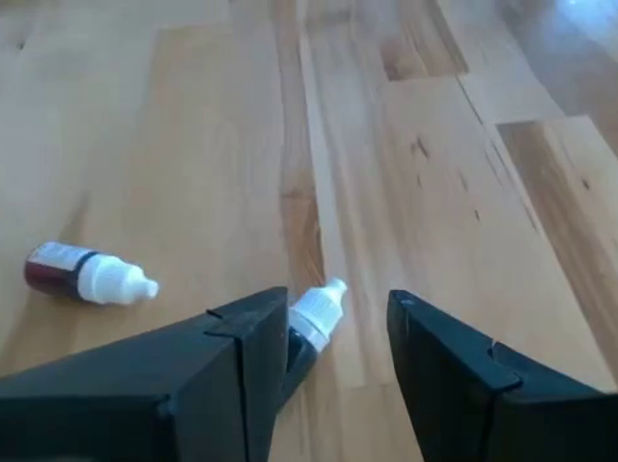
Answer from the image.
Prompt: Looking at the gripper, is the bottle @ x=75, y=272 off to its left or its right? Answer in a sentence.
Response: For alignment with the bottle @ x=75, y=272, the direction of travel is left.

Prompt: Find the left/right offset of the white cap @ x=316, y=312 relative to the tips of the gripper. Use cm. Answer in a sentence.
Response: In the left-right direction, the white cap @ x=316, y=312 is displaced from the claw by 0.6 centimeters left.

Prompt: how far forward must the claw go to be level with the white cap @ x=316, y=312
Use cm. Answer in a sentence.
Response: For the fingertips to be even with the white cap @ x=316, y=312, the arm must advance 2.4 centimeters.

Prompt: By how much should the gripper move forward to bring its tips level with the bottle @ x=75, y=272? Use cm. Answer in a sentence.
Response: Along the tool axis, the bottle @ x=75, y=272 sits beyond the tool tip by 3.9 centimeters.

